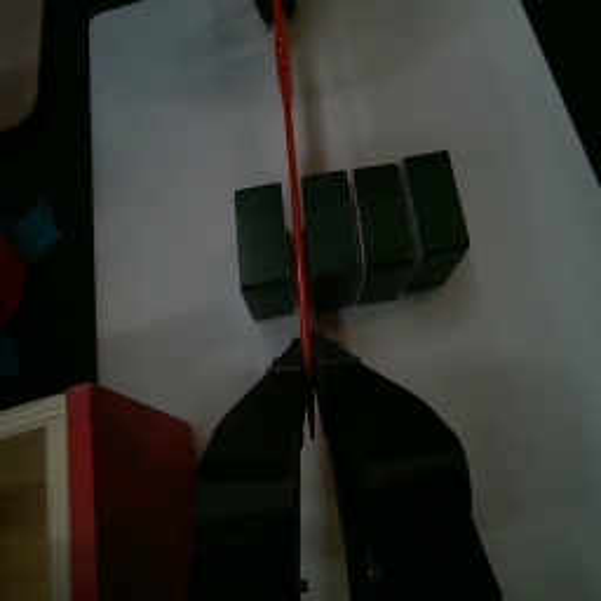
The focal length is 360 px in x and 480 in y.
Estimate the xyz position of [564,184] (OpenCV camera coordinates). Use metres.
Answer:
(0.134, -0.045, 0.183)

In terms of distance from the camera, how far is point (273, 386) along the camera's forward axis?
104 millimetres

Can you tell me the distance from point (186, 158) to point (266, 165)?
0.047m

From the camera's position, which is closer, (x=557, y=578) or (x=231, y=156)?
(x=557, y=578)

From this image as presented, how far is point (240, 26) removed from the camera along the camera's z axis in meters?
0.222

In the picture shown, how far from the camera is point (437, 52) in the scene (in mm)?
206

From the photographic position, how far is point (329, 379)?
0.353 feet

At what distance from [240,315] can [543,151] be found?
0.170m

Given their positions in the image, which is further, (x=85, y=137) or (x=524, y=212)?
(x=85, y=137)

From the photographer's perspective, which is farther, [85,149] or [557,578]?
[85,149]

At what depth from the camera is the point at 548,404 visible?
0.161 m

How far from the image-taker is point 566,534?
5.88 inches

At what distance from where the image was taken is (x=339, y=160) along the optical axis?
19.7 cm

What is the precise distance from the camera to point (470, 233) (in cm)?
18.1

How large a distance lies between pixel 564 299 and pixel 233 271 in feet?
0.531

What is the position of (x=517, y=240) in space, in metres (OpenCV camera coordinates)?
(0.107, -0.023, 0.178)

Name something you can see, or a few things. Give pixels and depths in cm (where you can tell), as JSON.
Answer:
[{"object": "sushi roll", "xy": [388, 233], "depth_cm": 14.7}, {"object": "red knife", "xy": [287, 144]}]

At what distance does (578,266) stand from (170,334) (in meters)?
0.202
